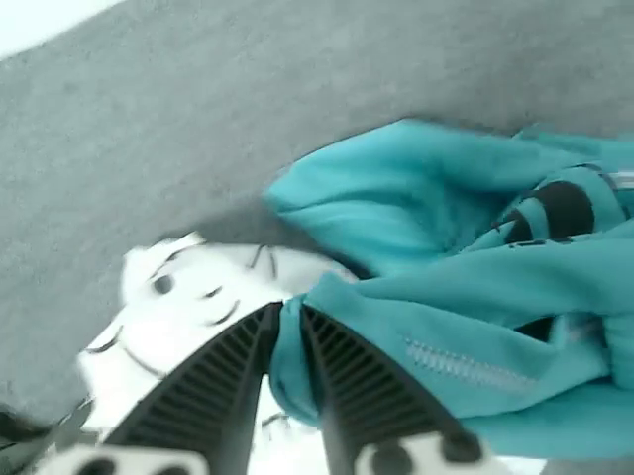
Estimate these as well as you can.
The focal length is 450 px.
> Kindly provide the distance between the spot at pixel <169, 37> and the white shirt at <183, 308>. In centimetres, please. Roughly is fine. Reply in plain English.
My estimate is 25 centimetres.
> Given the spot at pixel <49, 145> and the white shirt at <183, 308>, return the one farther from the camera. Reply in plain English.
The spot at pixel <49, 145>, it's more distant.
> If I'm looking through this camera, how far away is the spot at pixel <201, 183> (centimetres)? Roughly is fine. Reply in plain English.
Around 33 centimetres.
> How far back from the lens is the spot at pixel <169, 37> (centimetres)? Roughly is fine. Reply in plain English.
The spot at pixel <169, 37> sits about 36 centimetres away.
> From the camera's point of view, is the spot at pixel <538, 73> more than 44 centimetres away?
Nope.
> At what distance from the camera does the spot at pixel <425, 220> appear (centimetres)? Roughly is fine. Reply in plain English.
I'd say 27 centimetres.
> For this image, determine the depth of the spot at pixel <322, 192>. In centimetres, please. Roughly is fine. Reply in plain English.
The spot at pixel <322, 192> sits about 29 centimetres away.
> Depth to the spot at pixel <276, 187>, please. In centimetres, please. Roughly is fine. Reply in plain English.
Looks like 31 centimetres.
